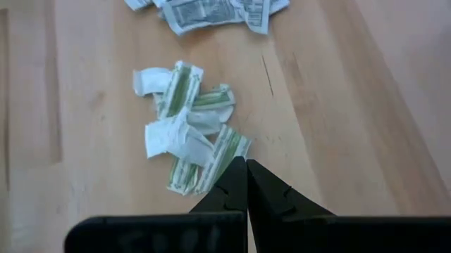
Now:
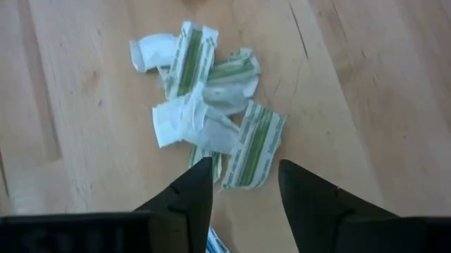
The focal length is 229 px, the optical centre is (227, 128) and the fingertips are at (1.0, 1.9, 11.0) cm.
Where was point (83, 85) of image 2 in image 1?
[90, 102]
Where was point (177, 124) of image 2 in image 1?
[164, 139]
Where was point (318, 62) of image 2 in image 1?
[280, 99]
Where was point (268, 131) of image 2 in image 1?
[236, 150]
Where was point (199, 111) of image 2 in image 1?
[183, 129]
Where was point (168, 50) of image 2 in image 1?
[163, 81]
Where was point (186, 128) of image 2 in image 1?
[171, 142]
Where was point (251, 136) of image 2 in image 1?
[223, 153]
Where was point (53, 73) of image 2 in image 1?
[67, 90]
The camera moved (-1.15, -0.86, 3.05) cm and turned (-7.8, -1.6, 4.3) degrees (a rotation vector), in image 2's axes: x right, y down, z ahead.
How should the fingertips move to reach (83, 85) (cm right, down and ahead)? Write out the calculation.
Match in image 1: (90, 102)
Lens distortion: small
With the camera's turn undone = (90, 102) rotated by (7.8, 1.6, -4.3) degrees = (93, 81)
Shift in x = 93 - 83 = 10 px
Pixels from centre = 93 - 227 = -134 px
Depth = (focal length * move right - pixels from centre * move ahead) / shift = (229 * (-1.15) - (-134) * 3.05) / 10 = (-263.35 - (-408.7)) / 10 = 145.35 / 10 = 14.5 cm
Right of the camera = (x - centre x) * depth / focal length = (83 - 227) * 14.5 / 229 = -9.1 cm
Down from the camera = (y - centre y) * depth / focal length = (85 - 128) * 14.5 / 229 = -2.7 cm
Offset = (right, down, depth) - fingertips = (-9.1, -2.7, 14.5) - (1.0, 1.9, 11.0) = (-10.1, -4.6, 3.5) cm
Is that point where the fingertips would close? no
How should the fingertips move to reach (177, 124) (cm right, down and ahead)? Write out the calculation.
Match in image 1: (164, 139)
Lens distortion: small
With the camera's turn undone = (164, 139) rotated by (7.8, 1.6, -4.3) degrees = (171, 112)
Shift in y = 112 - 124 = -12 px
Pixels from centre = 112 - 128 = -16 px
Depth = (focal length * move down - pixels from centre * move ahead) / shift = (229 * (-0.86) - (-16) * 3.05) / (-12) = (-196.94 - (-48.8)) / (-12) = -148.14 / (-12) = 12.3 cm
Right of the camera = (x - centre x) * depth / focal length = (177 - 227) * 12.3 / 229 = -2.7 cm
Down from the camera = (y - centre y) * depth / focal length = (124 - 128) * 12.3 / 229 = -0.2 cm
Offset = (right, down, depth) - fingertips = (-2.7, -0.2, 12.3) - (1.0, 1.9, 11.0) = (-3.7, -2.1, 1.3) cm
Is that point where the fingertips would close? no
